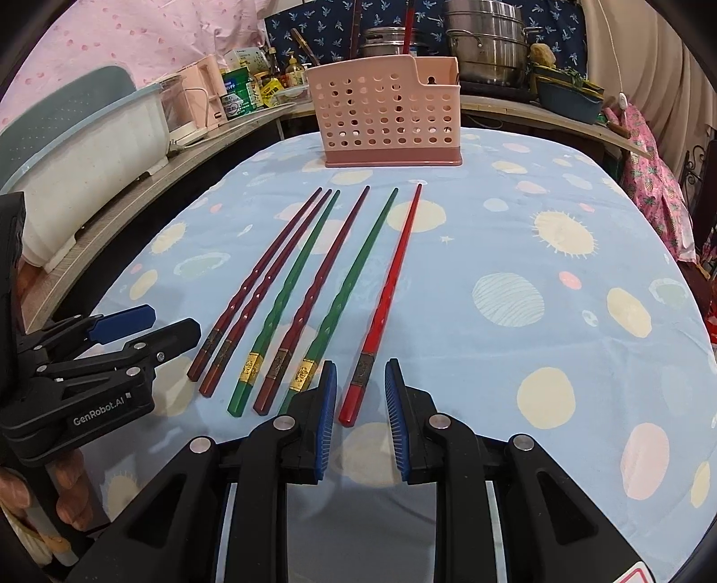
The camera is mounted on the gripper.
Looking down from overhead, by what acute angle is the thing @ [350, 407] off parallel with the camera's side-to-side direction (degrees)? 70
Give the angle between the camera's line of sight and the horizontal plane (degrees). 46
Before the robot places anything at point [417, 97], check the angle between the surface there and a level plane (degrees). 89
